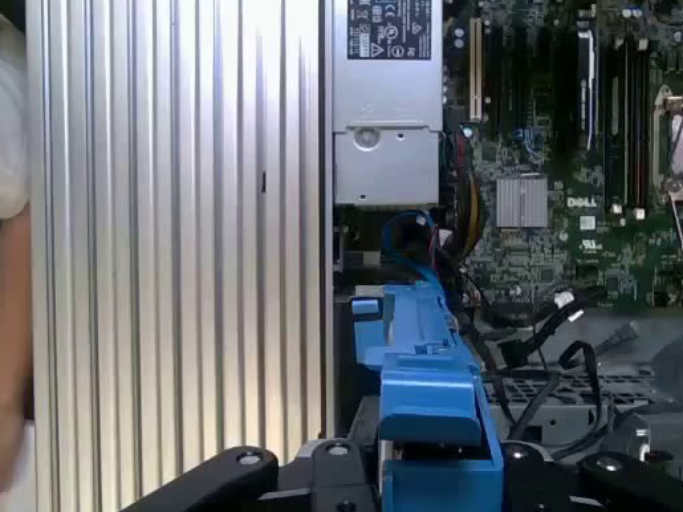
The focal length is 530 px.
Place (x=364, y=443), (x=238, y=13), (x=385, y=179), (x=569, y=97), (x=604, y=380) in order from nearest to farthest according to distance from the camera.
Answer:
(x=364, y=443) → (x=385, y=179) → (x=569, y=97) → (x=604, y=380) → (x=238, y=13)

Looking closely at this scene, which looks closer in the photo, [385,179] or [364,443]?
[364,443]

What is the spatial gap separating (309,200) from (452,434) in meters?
0.39

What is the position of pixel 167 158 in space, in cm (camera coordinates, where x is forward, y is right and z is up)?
(49.4, -16.0, 9.0)

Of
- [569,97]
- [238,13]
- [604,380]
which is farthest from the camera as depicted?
[238,13]

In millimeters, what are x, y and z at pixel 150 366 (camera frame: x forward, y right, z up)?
(501, -178, -104)

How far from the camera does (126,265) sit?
49.9 cm

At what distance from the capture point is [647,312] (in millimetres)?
450

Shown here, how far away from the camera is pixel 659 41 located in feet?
1.40

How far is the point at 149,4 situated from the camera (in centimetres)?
49.0

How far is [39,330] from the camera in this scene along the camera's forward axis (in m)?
0.51

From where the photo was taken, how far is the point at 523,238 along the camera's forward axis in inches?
17.61

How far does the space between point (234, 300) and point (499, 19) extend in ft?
1.13

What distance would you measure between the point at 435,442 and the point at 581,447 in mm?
310

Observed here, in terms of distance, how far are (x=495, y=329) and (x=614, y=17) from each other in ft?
0.93

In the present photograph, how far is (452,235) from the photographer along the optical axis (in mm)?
394

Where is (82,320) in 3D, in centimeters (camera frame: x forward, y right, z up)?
(50.5, -24.2, -6.0)

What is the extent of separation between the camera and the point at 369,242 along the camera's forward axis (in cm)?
39.1

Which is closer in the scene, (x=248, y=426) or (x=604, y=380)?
(x=604, y=380)

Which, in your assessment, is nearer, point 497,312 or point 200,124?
point 497,312

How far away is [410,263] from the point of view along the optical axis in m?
0.38

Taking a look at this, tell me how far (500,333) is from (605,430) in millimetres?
117

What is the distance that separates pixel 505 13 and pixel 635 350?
319 mm
